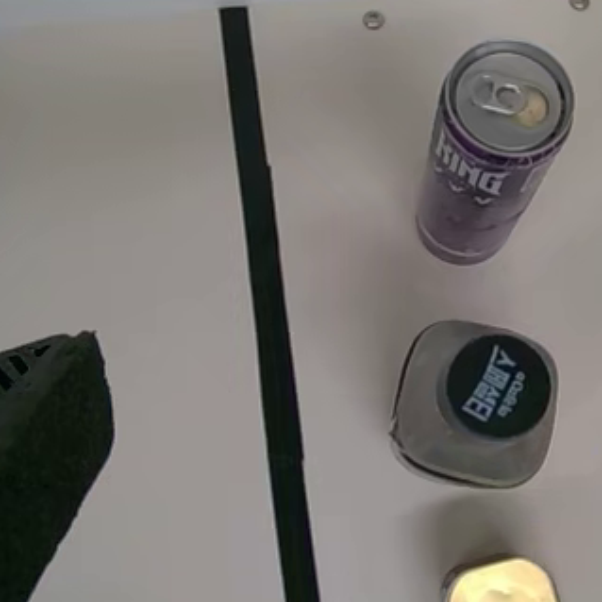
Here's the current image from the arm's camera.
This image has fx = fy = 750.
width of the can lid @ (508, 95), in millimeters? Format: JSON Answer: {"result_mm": 47}
